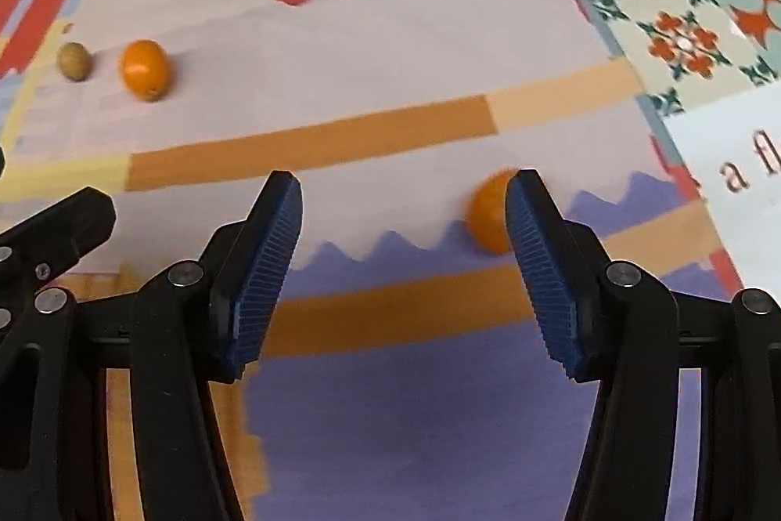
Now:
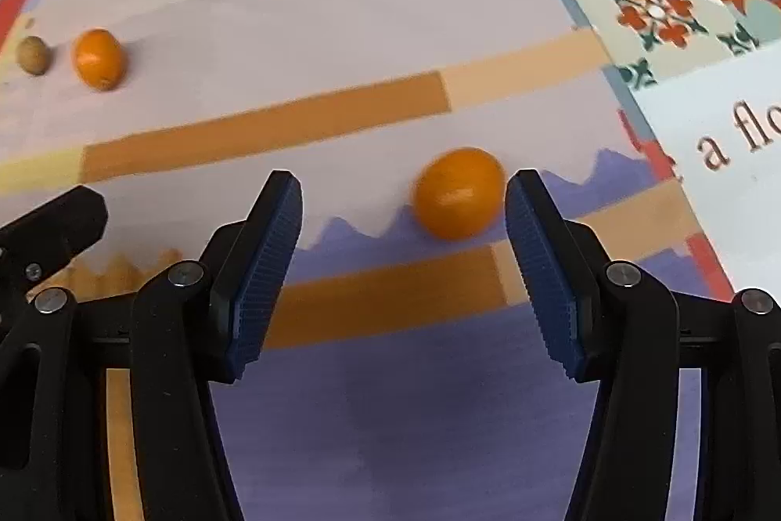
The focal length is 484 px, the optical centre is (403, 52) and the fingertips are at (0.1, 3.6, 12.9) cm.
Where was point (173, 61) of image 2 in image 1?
[223, 75]
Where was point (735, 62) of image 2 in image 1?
[755, 92]
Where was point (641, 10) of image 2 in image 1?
[670, 42]
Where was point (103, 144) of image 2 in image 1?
[150, 153]
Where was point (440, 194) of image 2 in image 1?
[492, 211]
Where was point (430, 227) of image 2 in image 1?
[482, 241]
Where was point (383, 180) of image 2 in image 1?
[436, 197]
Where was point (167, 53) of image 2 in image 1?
[215, 67]
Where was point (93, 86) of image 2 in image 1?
[139, 95]
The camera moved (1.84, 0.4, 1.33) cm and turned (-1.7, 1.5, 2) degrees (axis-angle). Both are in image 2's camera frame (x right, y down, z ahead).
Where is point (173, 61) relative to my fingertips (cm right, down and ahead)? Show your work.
In image 1: (223, 75)
Lens distortion: too large to triangulate
Estimated depth ≈ 25.3 cm
Right of the camera ≈ -13.1 cm
Down from the camera ≈ 0.5 cm
Offset = (right, down, depth) − fingertips = (-13.1, 0.5, 25.3) − (0.1, 3.6, 12.9) = (-13.2, -3.1, 12.4) cm
Would closing now pinch that exact spot? no
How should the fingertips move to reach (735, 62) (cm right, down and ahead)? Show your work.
In image 1: (755, 92)
Lens distortion: too large to triangulate
Estimated depth ≈ 20.3 cm
Right of the camera ≈ 16.8 cm
Down from the camera ≈ 0.5 cm
Offset = (right, down, depth) − fingertips = (16.8, 0.5, 20.3) − (0.1, 3.6, 12.9) = (16.7, -3.1, 7.4) cm
Would closing now pinch that exact spot? no
